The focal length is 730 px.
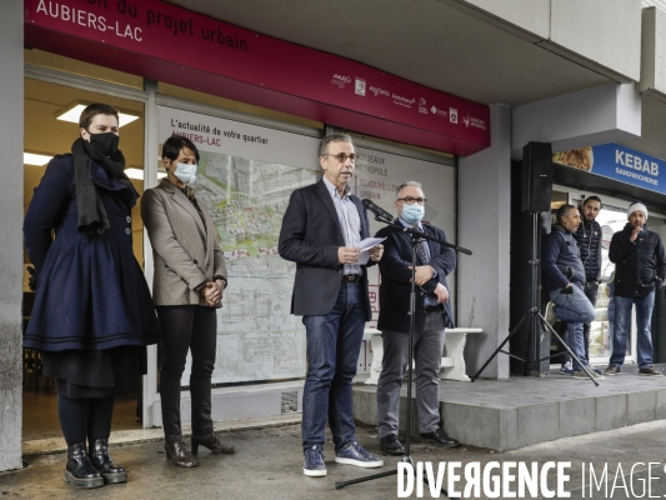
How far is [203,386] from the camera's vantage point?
458 cm

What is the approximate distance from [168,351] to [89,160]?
1206mm

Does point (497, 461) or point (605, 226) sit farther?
point (605, 226)

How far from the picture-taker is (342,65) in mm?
6609

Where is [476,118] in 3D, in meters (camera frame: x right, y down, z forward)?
(1.58, -1.45, 8.01)

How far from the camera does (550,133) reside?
786 cm

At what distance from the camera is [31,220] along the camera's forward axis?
3846 millimetres

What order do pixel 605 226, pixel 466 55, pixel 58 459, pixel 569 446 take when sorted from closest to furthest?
pixel 58 459, pixel 569 446, pixel 466 55, pixel 605 226

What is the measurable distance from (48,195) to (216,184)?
2384mm

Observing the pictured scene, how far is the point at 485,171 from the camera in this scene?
819 cm

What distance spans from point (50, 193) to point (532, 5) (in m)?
4.18

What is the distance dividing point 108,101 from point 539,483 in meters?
4.08

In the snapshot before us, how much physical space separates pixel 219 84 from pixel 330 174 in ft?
6.07

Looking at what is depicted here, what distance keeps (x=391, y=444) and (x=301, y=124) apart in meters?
3.20

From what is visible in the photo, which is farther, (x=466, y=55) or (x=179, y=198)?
(x=466, y=55)

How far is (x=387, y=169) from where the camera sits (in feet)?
25.2

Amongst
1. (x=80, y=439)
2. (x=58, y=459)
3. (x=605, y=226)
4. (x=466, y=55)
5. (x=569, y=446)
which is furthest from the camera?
(x=605, y=226)

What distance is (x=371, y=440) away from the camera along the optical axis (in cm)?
549

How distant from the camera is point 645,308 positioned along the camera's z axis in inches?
351

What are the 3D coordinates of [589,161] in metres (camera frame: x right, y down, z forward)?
(3.30, -1.14, 9.39)

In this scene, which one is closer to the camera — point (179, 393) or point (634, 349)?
point (179, 393)

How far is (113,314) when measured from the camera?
379cm

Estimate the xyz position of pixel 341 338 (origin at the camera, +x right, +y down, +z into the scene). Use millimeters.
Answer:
(52, 525, 4367)
